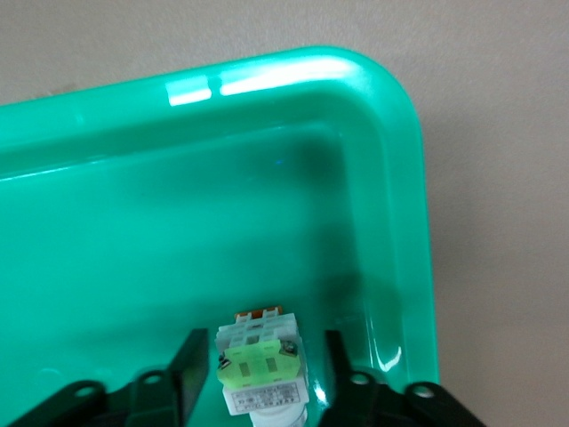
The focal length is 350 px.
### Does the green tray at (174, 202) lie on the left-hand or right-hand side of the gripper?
Left

